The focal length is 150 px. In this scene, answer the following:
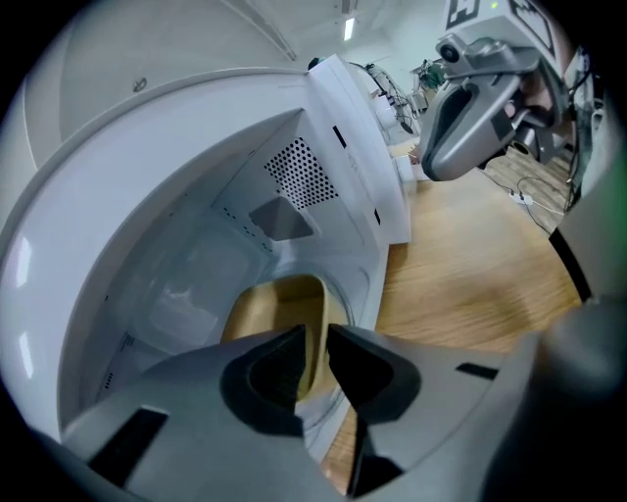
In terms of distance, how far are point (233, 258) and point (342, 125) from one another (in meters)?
0.294

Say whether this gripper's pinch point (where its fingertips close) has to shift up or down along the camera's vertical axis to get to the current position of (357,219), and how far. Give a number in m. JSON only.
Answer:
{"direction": "up", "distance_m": 0.088}

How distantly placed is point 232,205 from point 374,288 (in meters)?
0.245

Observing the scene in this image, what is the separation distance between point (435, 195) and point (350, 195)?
242mm

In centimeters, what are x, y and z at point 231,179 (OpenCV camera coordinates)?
(-10.9, -9.5, 16.9)

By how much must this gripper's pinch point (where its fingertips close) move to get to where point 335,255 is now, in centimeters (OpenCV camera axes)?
(2.4, -4.8, 11.0)

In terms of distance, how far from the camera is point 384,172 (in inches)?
5.35

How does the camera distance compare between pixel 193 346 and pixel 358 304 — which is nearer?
pixel 358 304

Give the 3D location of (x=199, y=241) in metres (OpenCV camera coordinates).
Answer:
(-0.215, -0.019, 0.235)

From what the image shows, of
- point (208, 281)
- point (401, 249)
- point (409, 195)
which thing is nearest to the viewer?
point (401, 249)

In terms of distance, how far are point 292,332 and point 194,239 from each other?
10.19 inches

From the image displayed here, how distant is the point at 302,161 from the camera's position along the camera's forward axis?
11.9cm

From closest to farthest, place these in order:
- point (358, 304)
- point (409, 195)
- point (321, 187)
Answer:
point (321, 187) → point (358, 304) → point (409, 195)

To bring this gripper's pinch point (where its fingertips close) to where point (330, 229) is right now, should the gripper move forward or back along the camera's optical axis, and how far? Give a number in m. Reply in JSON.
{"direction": "forward", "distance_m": 0.071}

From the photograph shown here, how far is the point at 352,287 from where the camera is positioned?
18.0 centimetres

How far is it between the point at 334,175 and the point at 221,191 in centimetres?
18.0

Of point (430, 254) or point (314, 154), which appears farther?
point (430, 254)

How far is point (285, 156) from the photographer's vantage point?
0.120 metres

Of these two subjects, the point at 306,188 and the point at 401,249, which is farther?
the point at 401,249

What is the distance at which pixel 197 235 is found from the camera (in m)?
0.231

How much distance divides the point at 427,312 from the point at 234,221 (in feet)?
1.109

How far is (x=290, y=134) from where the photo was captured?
101mm

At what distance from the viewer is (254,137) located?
0.245ft

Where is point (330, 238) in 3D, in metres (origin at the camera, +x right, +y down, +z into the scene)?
(0.022, -0.017, 0.196)

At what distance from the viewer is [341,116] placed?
0.106 metres

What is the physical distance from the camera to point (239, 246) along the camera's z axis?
294 mm

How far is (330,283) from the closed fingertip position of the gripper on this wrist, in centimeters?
9.2
